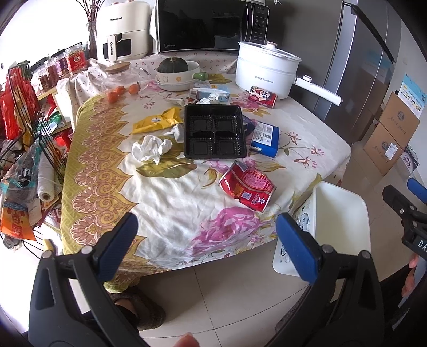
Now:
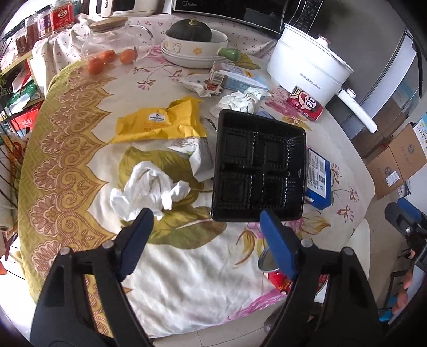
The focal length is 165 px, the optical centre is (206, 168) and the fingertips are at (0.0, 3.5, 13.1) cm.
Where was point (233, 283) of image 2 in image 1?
[202, 196]
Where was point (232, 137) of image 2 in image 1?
[197, 120]
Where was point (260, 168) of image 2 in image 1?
[212, 130]
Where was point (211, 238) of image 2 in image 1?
[187, 172]
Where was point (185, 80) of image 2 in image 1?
[172, 98]
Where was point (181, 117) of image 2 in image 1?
[169, 116]
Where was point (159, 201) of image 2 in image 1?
[157, 153]
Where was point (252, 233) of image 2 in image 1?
[215, 170]
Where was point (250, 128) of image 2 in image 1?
[207, 113]
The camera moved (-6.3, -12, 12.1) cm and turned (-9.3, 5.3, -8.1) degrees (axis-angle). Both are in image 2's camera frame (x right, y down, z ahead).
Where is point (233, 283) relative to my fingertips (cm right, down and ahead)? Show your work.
Match in image 1: (202, 196)
Lens distortion: too large to triangulate
Estimated depth ≈ 14.0 cm
Right of the camera ≈ 2.9 cm
Down from the camera ≈ 12.2 cm
Offset = (right, down, depth) - fingertips = (2.9, 12.2, 14.0) - (0.0, 3.5, 13.1) = (2.9, 8.7, 0.9) cm
Is that point where the fingertips would close? no
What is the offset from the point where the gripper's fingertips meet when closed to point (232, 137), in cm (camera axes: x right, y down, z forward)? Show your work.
Match in image 1: (197, 120)
Lens distortion: small
With the camera's turn undone = (197, 120) rotated by (9.3, -5.3, 8.1) degrees = (190, 87)
Disparity in y = 87 - 137 = -50 px
Pixels from centre = 87 - 168 = -81 px
Depth = (focal length * move down - pixels from centre * move ahead) / disparity = (165 * (-12) - (-81) * 12.1) / (-50) = (-1980 - (-980.1)) / (-50) = -999.9 / (-50) = 20.0 cm
Right of the camera ≈ 3.3 cm
Down from the camera ≈ -3.8 cm
Offset = (right, down, depth) - fingertips = (3.3, -3.8, 20.0) - (0.0, 3.5, 13.1) = (3.3, -7.3, 6.9) cm
Is that point where the fingertips would close? no
